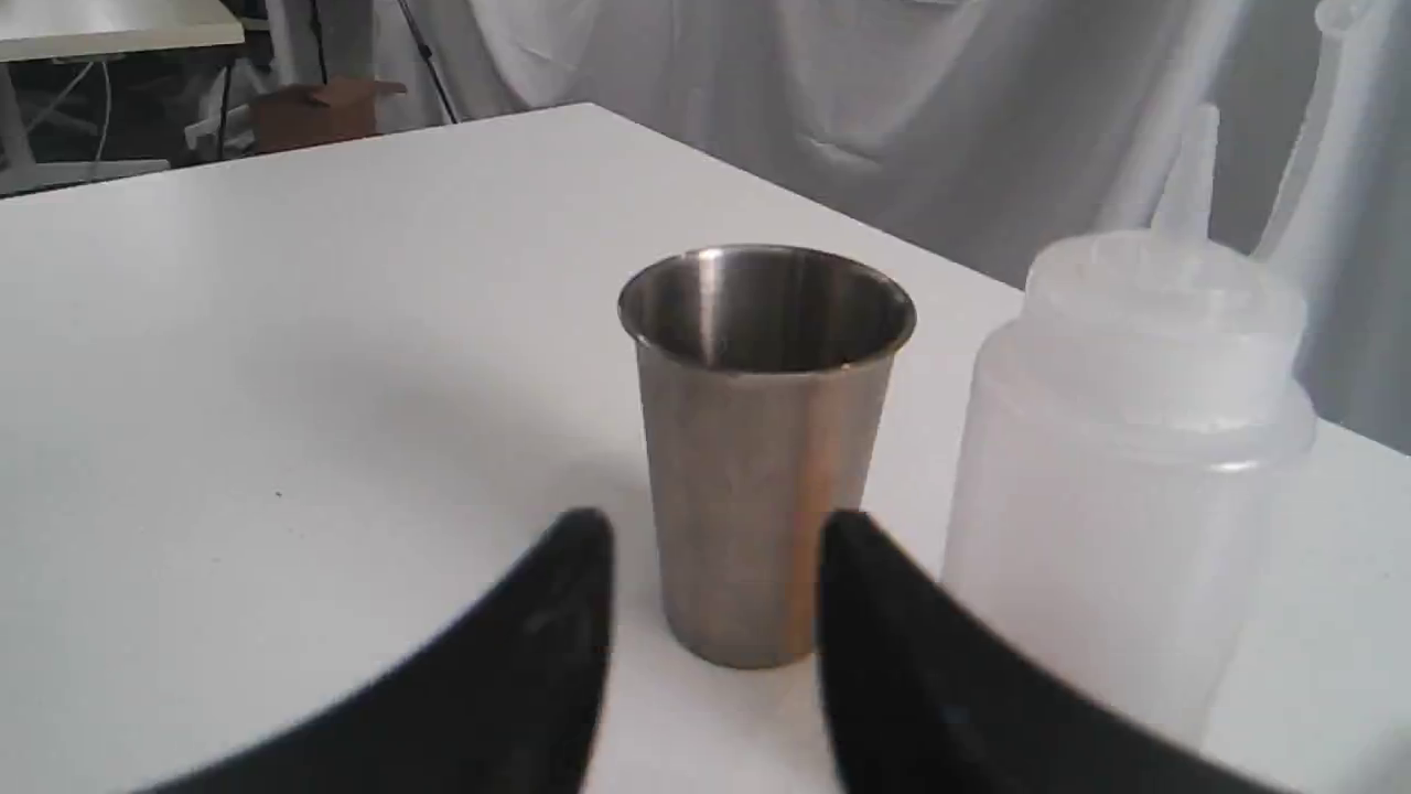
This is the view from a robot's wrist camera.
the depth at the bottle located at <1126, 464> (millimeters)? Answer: Depth: 199 mm.
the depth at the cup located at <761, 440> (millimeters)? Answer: Depth: 272 mm.
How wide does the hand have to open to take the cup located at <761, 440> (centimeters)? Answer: Looks like 7.2 cm.
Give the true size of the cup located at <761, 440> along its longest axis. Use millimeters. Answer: around 135 mm
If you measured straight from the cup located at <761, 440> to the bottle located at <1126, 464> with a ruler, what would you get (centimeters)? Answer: ~10.1 cm
